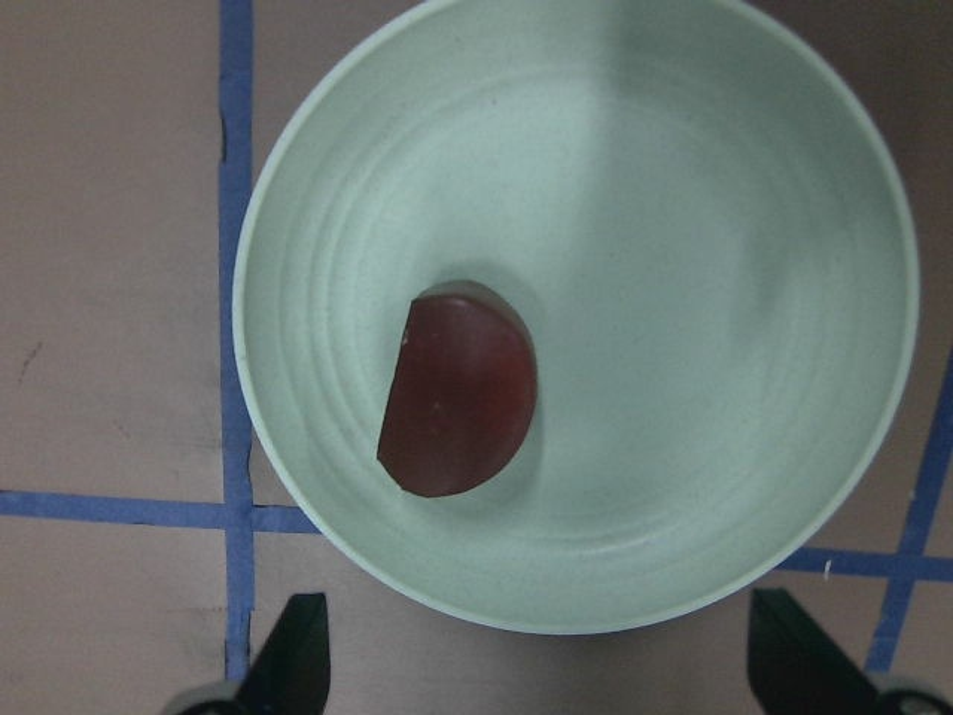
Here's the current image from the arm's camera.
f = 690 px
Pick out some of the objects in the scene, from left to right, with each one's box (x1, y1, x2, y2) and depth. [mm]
- light green bowl: [234, 0, 919, 633]; 214 mm
- dark red plastic object: [377, 282, 536, 498]; 190 mm

